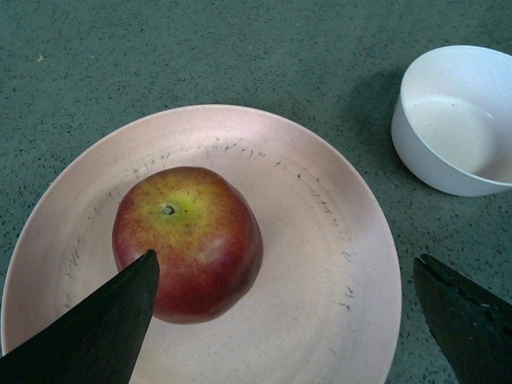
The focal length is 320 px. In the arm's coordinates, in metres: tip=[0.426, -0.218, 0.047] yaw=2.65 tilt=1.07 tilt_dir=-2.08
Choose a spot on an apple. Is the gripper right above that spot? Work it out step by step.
Apple: pixel (184, 212)
Where the gripper would land: (259, 321)
Error right in the image ≈ -0.039 m
Error up in the image ≈ 0.033 m
Image right, in the arm's axes = (cos(yaw), sin(yaw)) = (cos(2.65), sin(2.65)) = (-0.882, 0.472)
Image up, in the arm's axes = (-sin(yaw), cos(yaw)) = (-0.472, -0.882)
Move = error right × image right + error up × image up = -0.039 × (-0.882, 0.472) + 0.033 × (-0.472, -0.882) = (0.019, -0.048) m
New position = tip + move = (0.426, -0.218) + (0.019, -0.048) = (0.445, -0.266) m
Distance to move = √(0.019² + (-0.048)²) = 0.052 m
Lined up (within 0.02 m)? 0.052 ≥ 0.02, so no
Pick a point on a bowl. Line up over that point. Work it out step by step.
Bowl: pixel (452, 118)
Where the gripper would land: (259, 321)
Error right in the image ≈ 0.161 m
Error up in the image ≈ 0.162 m
Image right, in the arm's axes = (cos(yaw), sin(yaw)) = (cos(2.65), sin(2.65)) = (-0.882, 0.472)
Image up, in the arm's axes = (-sin(yaw), cos(yaw)) = (-0.472, -0.882)
Move = error right × image right + error up × image up = 0.161 × (-0.882, 0.472) + 0.162 × (-0.472, -0.882) = (-0.218, -0.067) m
New position = tip + move = (0.426, -0.218) + (-0.218, -0.067) = (0.208, -0.285) m
Distance to move = √((-0.218)² + (-0.067)²) = 0.228 m
Lined up before moving (within 0.02 m)? 0.228 ≥ 0.02, so no
